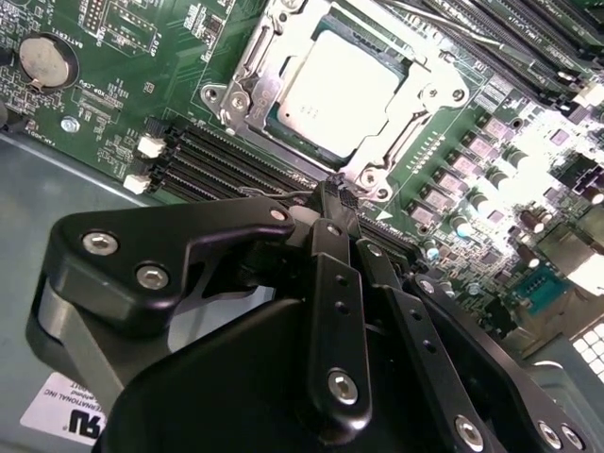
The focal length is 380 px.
**Is the point at (61,379) nearer to the point the photo was taken from than the point at (577,86)?
A: Yes B: No**
A

**distance the point at (305,293) and the point at (387,212)
A: 112 mm B: 56 mm**
A

**Say the depth of the point at (482,48).
A: 38 mm B: 153 mm C: 76 mm D: 308 mm**
B

**From this vantage point, how far off is the point at (387,212)?
A: 395 mm B: 277 mm C: 194 mm**
C

**Who's farther from the camera here, the point at (461,57) or the point at (247,394)?
A: the point at (247,394) B: the point at (461,57)**
B

**How long would a straight line from the point at (61,379) to the point at (482,48) be?
A: 192 mm B: 527 mm C: 318 mm D: 116 mm**
A

**What's the distance from my viewpoint to the point at (305,293)?
A: 343 mm B: 93 mm C: 179 mm D: 49 mm**
B

**Now find how far the point at (247,394) is from the point at (577,86).
A: 359 mm B: 170 mm**
B

